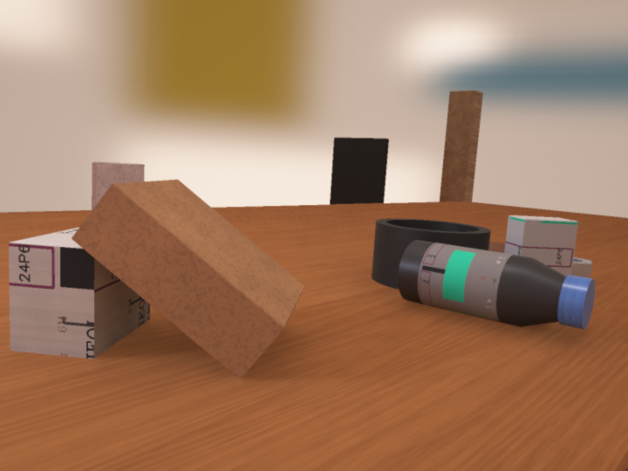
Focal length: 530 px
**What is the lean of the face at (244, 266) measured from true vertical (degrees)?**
54

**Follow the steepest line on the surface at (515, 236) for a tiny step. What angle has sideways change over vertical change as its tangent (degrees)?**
0

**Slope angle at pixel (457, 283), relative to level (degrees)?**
86

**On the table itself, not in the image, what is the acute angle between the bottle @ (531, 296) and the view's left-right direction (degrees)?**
38

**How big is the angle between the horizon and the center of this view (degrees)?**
8

